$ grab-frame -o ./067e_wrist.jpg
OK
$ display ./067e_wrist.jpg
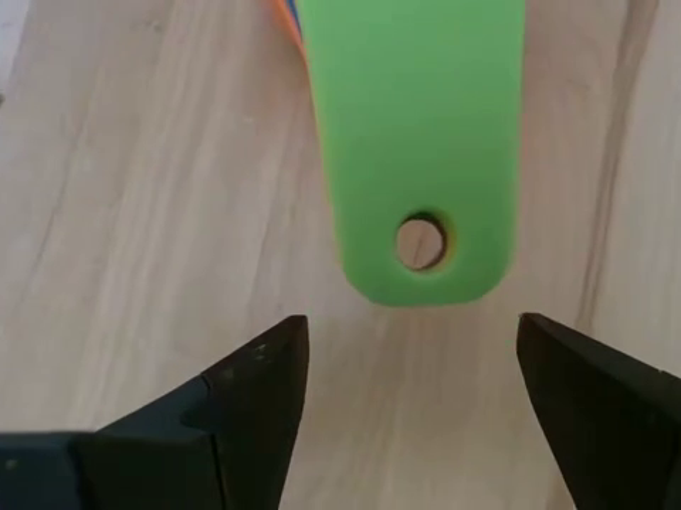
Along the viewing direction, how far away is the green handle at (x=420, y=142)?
0.078 m.

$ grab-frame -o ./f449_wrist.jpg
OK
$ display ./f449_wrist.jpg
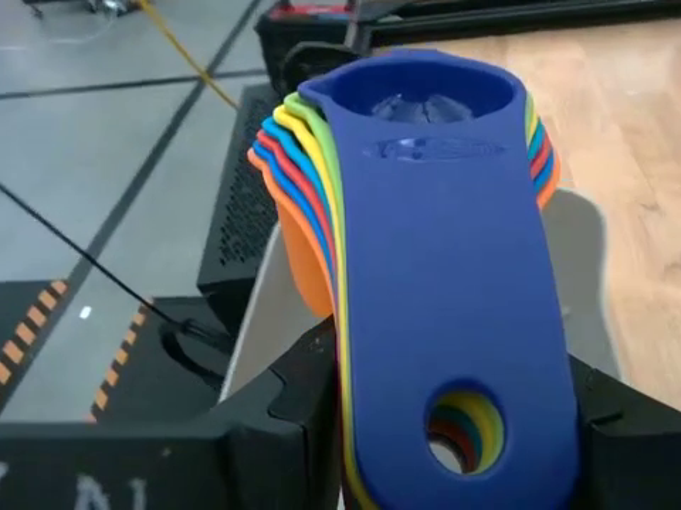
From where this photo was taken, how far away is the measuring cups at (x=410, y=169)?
0.091 m.

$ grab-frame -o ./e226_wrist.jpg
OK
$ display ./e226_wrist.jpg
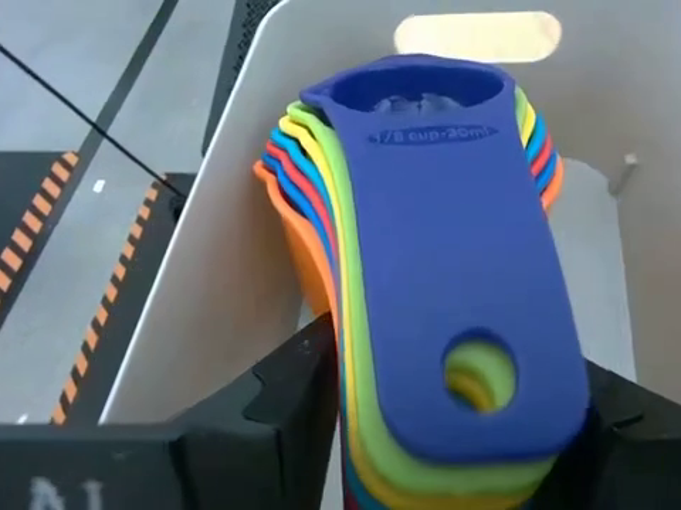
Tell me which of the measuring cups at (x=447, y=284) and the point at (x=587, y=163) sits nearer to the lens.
The measuring cups at (x=447, y=284).

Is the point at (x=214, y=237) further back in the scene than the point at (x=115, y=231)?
No.

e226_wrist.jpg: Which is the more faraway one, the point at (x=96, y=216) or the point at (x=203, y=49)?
The point at (x=203, y=49).

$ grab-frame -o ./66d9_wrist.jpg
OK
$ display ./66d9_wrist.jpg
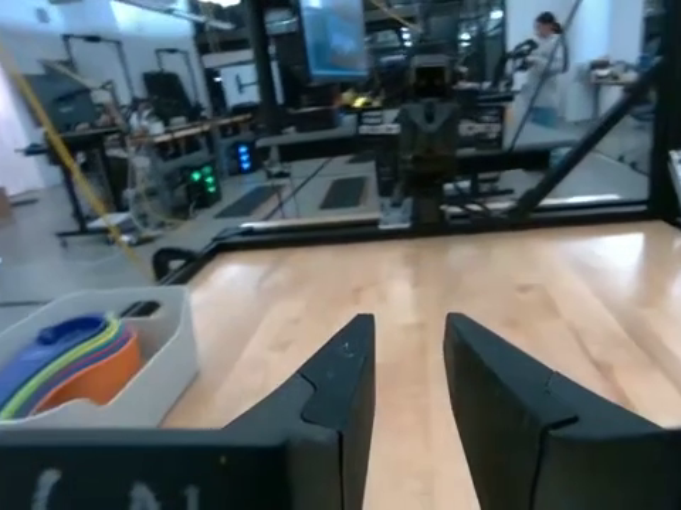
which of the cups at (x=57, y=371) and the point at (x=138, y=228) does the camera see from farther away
The point at (x=138, y=228).

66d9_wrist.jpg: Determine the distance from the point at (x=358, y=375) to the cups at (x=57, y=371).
0.369 m.

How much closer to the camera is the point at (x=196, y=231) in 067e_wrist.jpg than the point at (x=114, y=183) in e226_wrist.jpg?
1.156 m.

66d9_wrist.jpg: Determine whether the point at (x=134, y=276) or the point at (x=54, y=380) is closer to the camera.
The point at (x=54, y=380).

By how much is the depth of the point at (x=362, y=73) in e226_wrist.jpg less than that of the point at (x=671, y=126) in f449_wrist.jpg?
0.190 m.

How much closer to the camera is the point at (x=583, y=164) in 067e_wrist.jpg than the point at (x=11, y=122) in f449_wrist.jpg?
2.316 m.

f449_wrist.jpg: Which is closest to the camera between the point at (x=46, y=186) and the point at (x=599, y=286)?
The point at (x=599, y=286).

